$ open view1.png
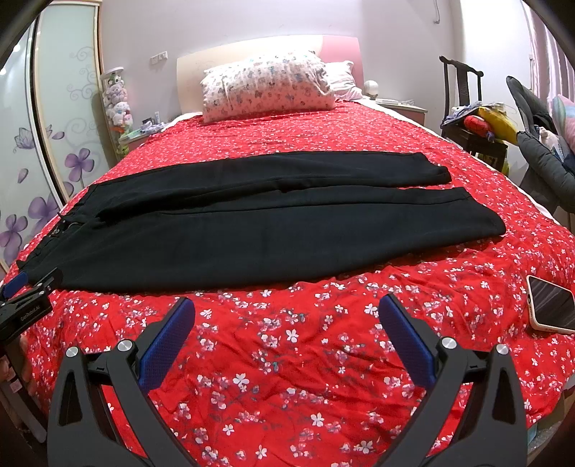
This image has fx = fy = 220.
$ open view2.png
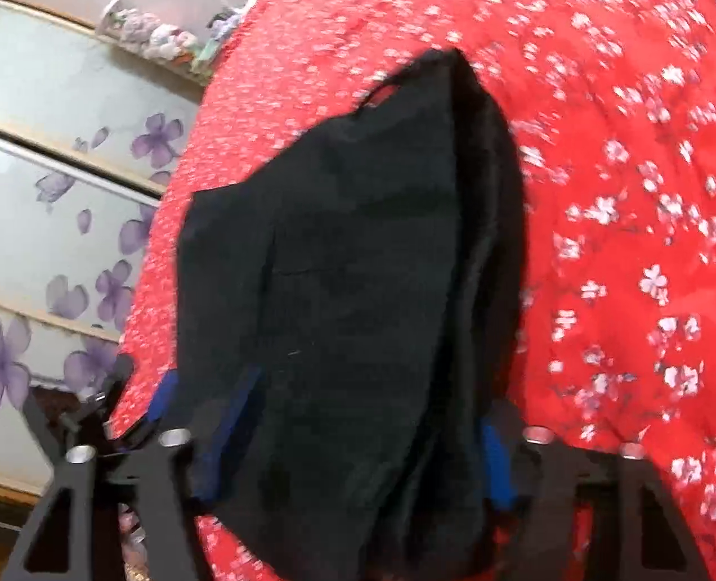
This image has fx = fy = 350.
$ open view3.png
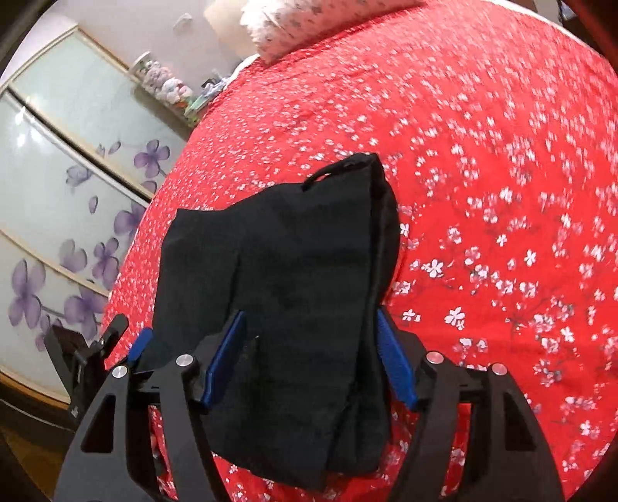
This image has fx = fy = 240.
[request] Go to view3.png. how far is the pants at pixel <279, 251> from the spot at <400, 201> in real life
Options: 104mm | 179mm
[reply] 104mm
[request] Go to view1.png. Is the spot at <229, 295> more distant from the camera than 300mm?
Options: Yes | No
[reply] No
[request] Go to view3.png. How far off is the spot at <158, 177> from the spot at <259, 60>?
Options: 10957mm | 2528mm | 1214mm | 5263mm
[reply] 1214mm
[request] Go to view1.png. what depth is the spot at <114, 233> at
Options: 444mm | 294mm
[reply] 294mm
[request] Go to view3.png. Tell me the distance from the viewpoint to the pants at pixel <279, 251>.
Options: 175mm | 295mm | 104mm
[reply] 175mm
